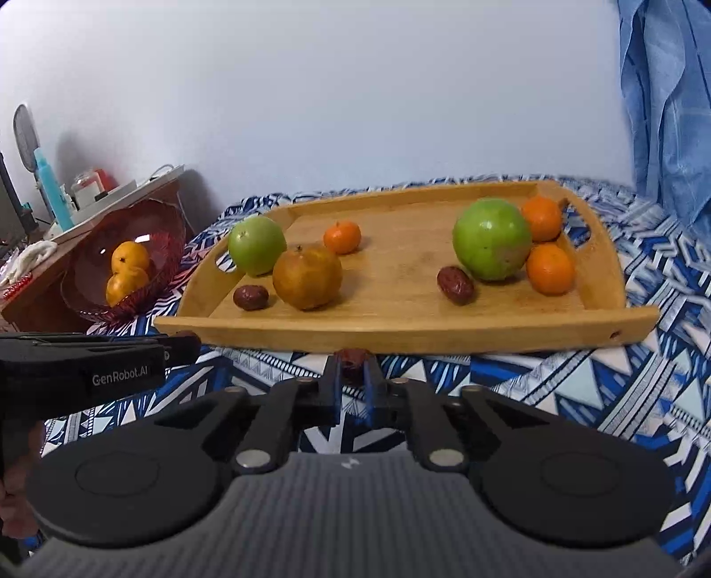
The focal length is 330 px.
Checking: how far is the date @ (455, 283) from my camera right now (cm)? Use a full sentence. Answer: Looking through the camera, the date @ (455, 283) is about 21.1 centimeters away.
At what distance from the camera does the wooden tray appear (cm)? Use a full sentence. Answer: In camera coordinates, the wooden tray has a depth of 23.4 centimeters.
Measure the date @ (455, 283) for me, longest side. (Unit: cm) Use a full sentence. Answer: A ruler laid along the date @ (455, 283) would read about 3.0 centimeters.
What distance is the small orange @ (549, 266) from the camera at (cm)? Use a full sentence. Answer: From where the picture was taken, the small orange @ (549, 266) is about 19.0 centimeters away.
